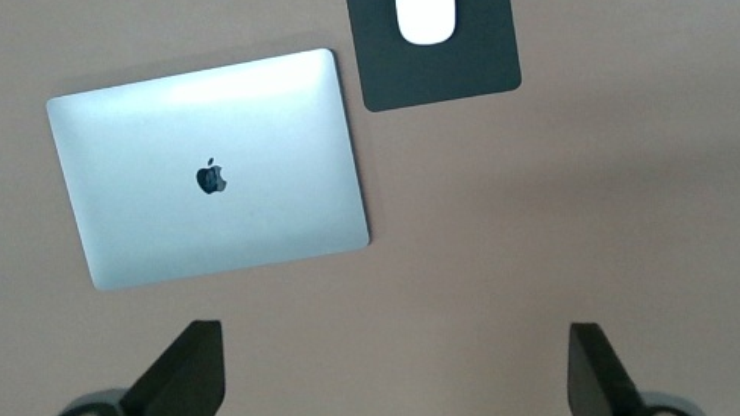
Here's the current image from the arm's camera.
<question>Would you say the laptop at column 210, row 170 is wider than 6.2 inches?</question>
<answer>Yes</answer>
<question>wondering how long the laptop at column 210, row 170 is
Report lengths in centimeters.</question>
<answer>Looks like 30.3 centimeters.</answer>
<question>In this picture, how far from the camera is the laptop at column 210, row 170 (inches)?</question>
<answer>24.0 inches, roughly.</answer>
